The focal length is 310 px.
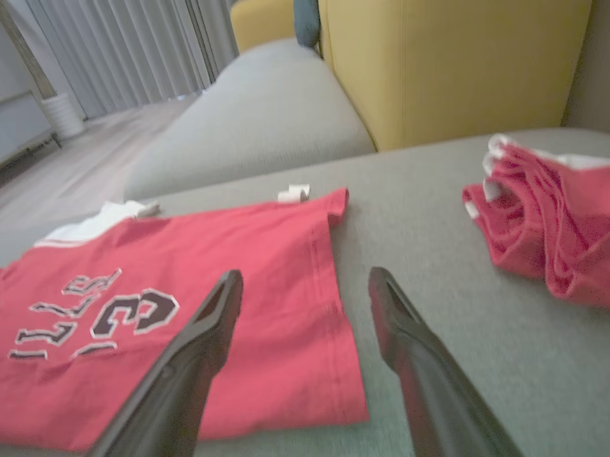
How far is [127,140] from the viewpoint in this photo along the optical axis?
2.43m

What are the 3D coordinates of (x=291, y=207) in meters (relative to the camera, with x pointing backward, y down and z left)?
(-0.332, -0.021, 0.014)

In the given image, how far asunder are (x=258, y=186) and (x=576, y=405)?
0.38 m

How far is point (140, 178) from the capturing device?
0.68 m

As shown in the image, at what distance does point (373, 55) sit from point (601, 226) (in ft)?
1.70

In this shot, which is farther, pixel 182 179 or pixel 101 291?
pixel 182 179

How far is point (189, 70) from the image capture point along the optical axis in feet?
11.32

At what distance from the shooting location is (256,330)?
0.658 ft

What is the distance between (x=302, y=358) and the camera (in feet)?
0.60

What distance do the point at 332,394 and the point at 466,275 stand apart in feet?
0.45

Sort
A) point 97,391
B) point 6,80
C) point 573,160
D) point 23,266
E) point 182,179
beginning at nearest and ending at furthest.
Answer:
point 97,391, point 573,160, point 23,266, point 182,179, point 6,80

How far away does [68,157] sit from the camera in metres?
2.44

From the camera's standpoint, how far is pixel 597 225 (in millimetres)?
182

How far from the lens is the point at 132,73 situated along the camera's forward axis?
3.46 m

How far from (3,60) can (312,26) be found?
112.78 inches

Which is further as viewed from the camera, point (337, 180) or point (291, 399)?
point (337, 180)

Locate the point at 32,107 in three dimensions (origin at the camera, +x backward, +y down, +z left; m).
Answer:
(-2.501, -0.980, 2.195)

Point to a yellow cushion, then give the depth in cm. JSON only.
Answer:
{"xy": [453, 63], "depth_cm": 49.4}
